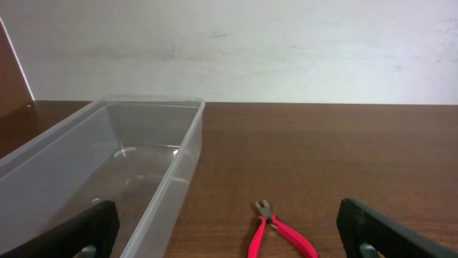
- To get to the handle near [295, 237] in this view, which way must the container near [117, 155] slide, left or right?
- Right
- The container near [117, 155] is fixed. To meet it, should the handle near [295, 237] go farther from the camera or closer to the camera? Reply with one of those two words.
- Farther
